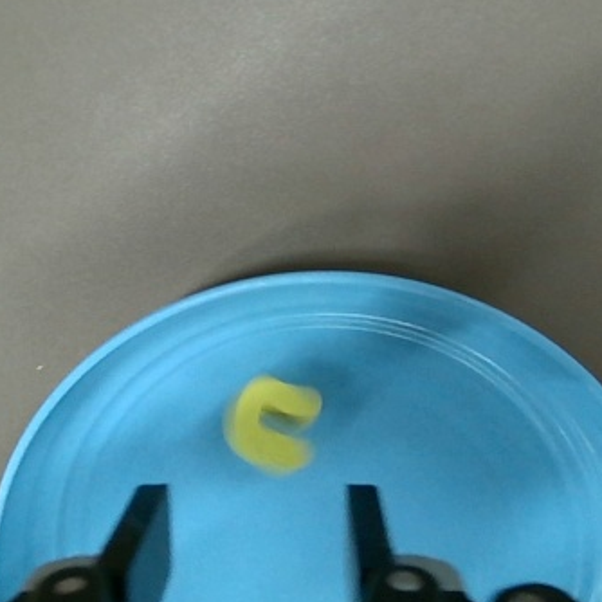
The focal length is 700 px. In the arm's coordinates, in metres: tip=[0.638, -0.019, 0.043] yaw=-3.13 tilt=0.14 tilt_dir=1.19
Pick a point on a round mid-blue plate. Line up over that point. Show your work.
Round mid-blue plate: at (512, 471)
Where the gripper would land: (271, 439)
Gap right in the picture: about 0.071 m
Gap up in the picture: about -0.012 m
Picture right, in the arm's axes = (cos(yaw), sin(yaw)) = (cos(-3.13), sin(-3.13)) = (-1.000, -0.012)
Picture up, in the arm's axes = (-sin(yaw), cos(yaw)) = (0.012, -1.000)
Move = gap right * picture right + gap up * picture up = 0.071 * (-1.000, -0.012) + (-0.012) * (0.012, -1.000) = (-0.071, 0.011) m
Target = tip + move = (0.638, -0.019) + (-0.071, 0.011) = (0.567, -0.008) m
Distance to move = sqrt((-0.071)^2 + 0.011^2) = 0.072 m
Lined up to begin with (within 0.02 m)? 0.072 >= 0.02, so no
